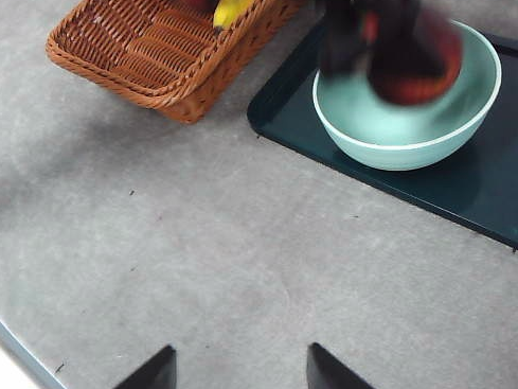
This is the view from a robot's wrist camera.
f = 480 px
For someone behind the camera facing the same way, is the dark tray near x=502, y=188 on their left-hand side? No
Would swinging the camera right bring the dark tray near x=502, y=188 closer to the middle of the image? Yes
